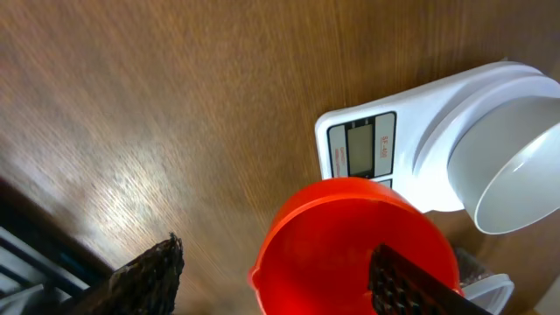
Am I right that the spot at pixel (163, 254) is closer to the camera than the spot at pixel (226, 181), or not? Write 1 for yes and 0 for no.
Answer: 1
Please compute the straight-line distance between the spot at pixel (408, 69) and the spot at pixel (199, 144).
Answer: about 174 millimetres
Depth check: which is nearer the camera, the spot at pixel (230, 290) or the spot at pixel (218, 180)?
Answer: the spot at pixel (218, 180)
